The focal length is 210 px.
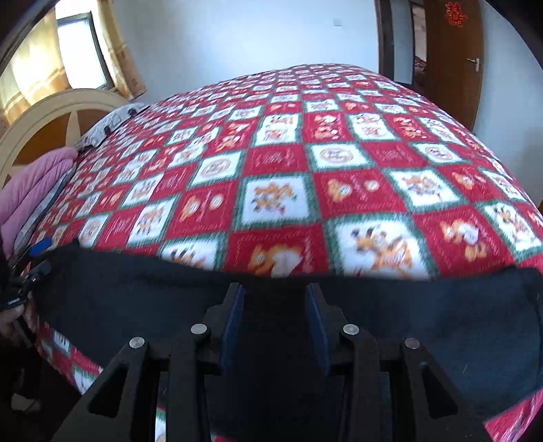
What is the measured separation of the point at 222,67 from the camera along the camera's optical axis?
1.659 meters

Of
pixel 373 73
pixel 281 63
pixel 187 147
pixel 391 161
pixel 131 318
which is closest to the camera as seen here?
pixel 131 318

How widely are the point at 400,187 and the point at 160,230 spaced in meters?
0.291

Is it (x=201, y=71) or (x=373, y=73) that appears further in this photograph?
(x=201, y=71)

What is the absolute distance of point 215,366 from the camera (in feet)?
0.190

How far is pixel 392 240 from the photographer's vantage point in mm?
156

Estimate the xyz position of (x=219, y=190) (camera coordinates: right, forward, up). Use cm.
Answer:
(-6.7, 26.4, 4.0)

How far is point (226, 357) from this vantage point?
6.5 centimetres

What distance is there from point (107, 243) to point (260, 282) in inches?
10.45

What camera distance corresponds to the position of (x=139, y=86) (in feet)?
4.107

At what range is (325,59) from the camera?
1579 mm

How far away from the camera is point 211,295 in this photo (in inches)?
5.96

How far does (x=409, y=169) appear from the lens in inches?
9.05

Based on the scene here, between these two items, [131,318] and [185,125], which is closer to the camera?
[131,318]

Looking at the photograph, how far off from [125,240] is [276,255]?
0.735ft

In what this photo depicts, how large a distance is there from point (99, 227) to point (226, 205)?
0.258 m

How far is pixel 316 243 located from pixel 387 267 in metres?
0.062

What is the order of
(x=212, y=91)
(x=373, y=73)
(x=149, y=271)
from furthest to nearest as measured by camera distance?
1. (x=212, y=91)
2. (x=373, y=73)
3. (x=149, y=271)

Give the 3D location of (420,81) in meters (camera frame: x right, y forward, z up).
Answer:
(2.542, 2.349, 2.457)

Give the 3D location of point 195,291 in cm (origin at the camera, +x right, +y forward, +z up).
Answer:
(-6.2, 15.6, -5.6)

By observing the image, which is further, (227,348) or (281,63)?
(281,63)

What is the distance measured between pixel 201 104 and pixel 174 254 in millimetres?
683

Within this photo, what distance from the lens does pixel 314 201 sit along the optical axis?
0.215m
